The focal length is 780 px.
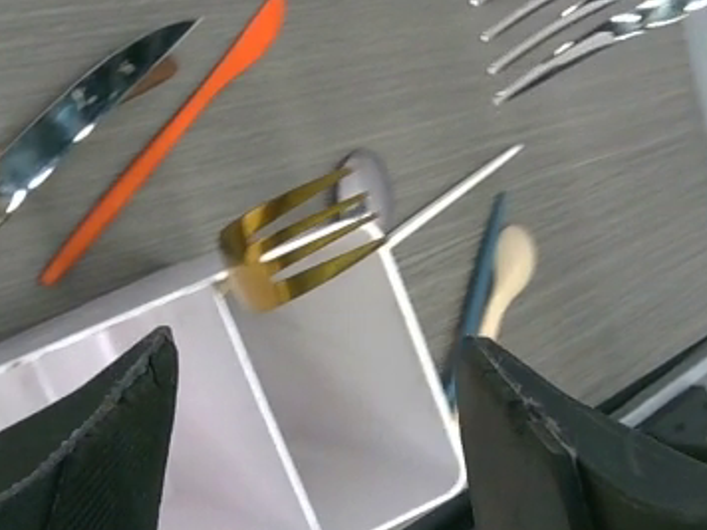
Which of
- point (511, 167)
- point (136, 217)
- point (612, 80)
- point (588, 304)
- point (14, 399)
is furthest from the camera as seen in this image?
point (612, 80)

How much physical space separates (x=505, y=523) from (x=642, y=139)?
50.7cm

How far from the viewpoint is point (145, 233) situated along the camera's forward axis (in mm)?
337

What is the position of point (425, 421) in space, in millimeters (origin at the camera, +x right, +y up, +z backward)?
(24, -52, -258)

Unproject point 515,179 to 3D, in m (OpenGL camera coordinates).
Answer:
(0.099, 0.052, -0.480)

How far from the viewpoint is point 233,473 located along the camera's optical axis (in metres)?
0.269

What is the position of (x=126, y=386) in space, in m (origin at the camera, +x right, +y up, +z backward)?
(-0.034, -0.018, -0.115)

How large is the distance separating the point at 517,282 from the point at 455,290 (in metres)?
0.047

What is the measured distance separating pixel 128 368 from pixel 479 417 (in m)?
0.057

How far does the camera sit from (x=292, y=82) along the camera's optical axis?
388 mm

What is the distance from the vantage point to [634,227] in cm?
54.9

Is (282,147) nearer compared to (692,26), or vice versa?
(282,147)

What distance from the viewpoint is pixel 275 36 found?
15.15 inches

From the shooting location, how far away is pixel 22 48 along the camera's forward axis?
0.312m

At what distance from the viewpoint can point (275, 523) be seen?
0.839 ft

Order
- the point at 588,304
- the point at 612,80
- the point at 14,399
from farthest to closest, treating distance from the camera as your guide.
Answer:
the point at 612,80 → the point at 588,304 → the point at 14,399

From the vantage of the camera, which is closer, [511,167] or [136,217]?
[136,217]

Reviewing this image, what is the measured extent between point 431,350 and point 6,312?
221 mm

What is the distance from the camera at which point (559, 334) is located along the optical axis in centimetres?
49.2

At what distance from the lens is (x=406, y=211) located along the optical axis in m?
0.426

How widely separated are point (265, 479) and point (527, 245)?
273 mm

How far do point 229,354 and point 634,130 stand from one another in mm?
420
